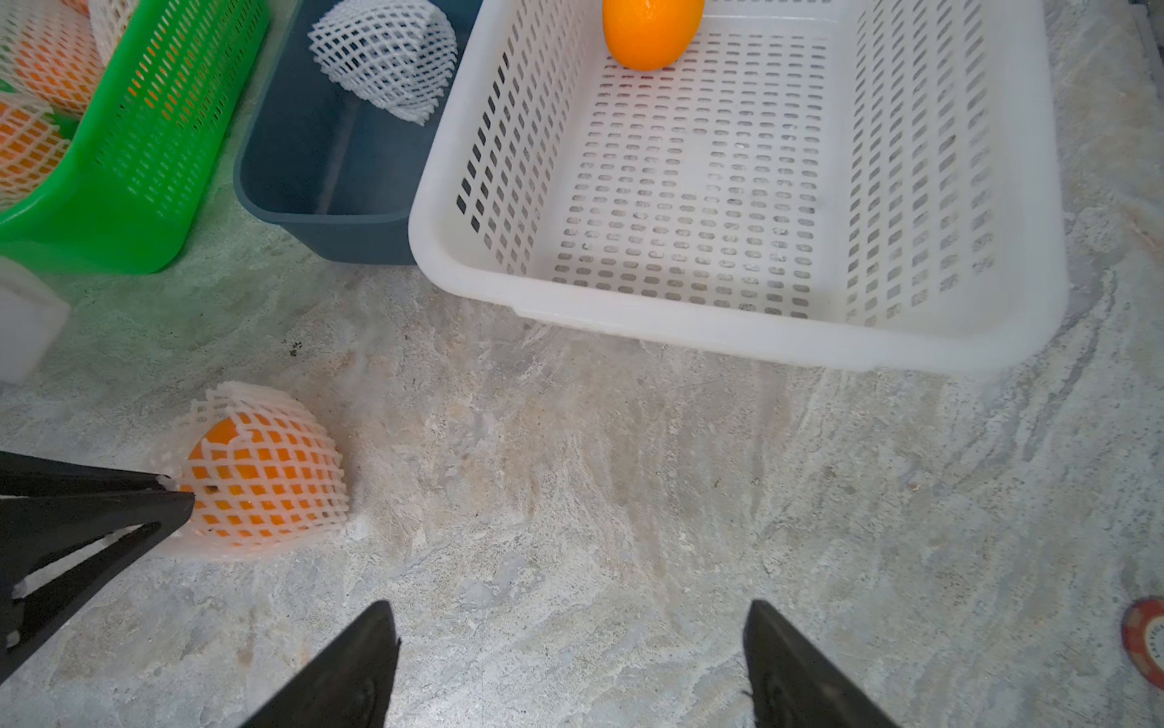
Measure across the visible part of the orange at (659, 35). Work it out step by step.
True size ≈ 6.8 cm
Endpoints: (605, 35), (695, 35)
Size in the image = 695 - 605 = 90 px
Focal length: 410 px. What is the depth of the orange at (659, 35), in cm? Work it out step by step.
Depth = focal length × true size / size in the image = 410 × 6.8 / 90 = 31.0 cm
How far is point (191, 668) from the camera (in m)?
0.25
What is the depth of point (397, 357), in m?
0.30
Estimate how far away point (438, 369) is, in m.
0.29
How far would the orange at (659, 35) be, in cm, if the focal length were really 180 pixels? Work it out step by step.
Depth = focal length × true size / size in the image = 180 × 6.8 / 90 = 13.6 cm
